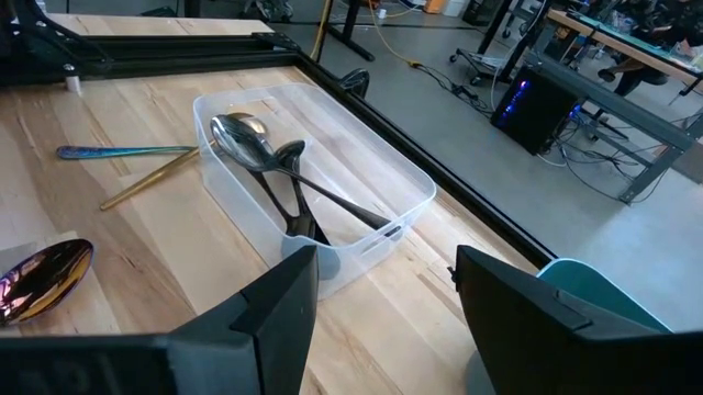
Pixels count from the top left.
* **the iridescent utensil seen at <42, 279> side-to-side offset:** Left 20.7 centimeters
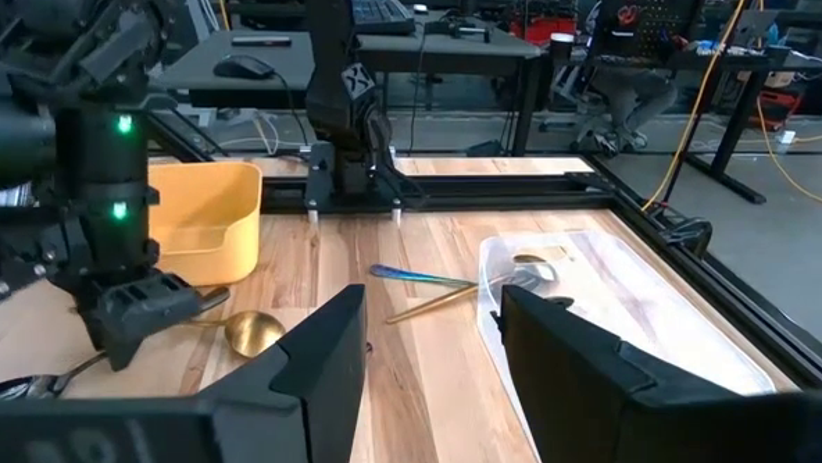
* **the gold spoon seen at <254, 328> side-to-side offset:** Left 13.5 centimeters
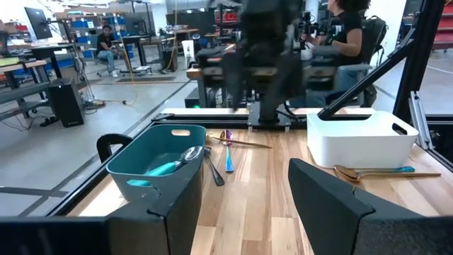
* **the black utensil side-to-side offset:** Left 2.8 centimeters
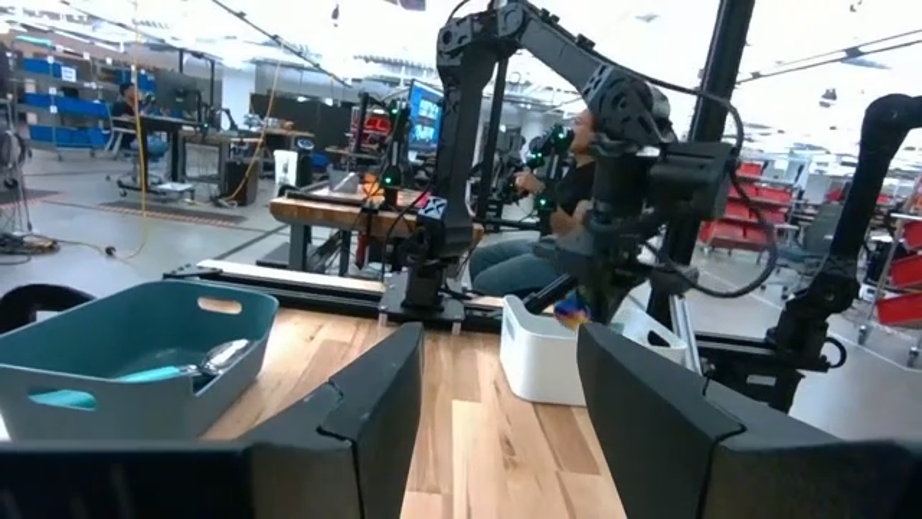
* **the white bin seen at <536, 343> side-to-side offset:** Right 6.5 centimeters
